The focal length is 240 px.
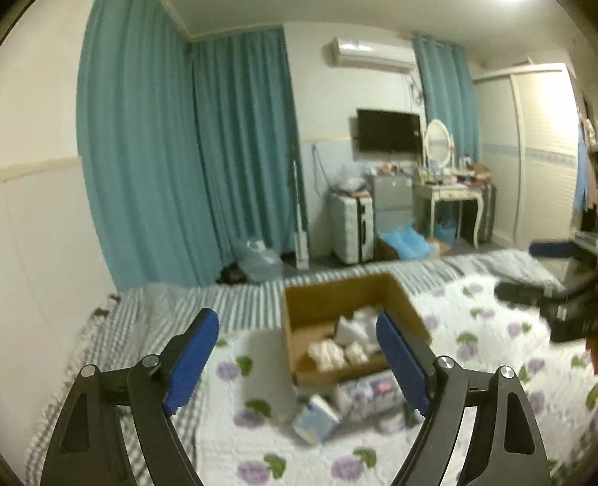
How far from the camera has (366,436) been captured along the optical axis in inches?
10.01

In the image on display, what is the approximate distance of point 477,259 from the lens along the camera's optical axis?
636 millimetres

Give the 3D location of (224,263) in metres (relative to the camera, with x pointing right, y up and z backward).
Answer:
(-0.729, -0.202, -2.274)

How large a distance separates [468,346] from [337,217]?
69.69 inches

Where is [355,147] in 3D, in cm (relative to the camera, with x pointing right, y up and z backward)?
(53.9, 91.0, -210.7)

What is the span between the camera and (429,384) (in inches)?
2.43

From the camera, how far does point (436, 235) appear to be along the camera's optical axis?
205.2cm

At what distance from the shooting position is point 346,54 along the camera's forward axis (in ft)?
5.52

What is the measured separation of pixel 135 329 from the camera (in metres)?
0.46

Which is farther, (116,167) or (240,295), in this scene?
(116,167)

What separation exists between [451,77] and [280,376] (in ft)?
10.37

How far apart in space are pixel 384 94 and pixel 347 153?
0.79 metres

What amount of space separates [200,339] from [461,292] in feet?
1.99

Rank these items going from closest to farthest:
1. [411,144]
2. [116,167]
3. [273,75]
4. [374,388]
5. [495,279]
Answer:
[374,388] → [495,279] → [116,167] → [273,75] → [411,144]

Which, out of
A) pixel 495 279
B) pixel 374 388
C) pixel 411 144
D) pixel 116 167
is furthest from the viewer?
pixel 411 144

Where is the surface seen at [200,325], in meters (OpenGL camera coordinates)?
(-0.043, -0.036, -0.095)

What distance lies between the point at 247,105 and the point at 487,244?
288.7cm

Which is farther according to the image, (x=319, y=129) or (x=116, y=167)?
(x=319, y=129)

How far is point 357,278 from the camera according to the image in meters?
0.43

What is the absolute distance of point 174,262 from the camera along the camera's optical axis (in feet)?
4.11

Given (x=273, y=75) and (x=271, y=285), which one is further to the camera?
(x=273, y=75)

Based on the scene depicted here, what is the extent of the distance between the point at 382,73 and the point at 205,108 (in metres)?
1.78

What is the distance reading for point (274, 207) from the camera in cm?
224.4
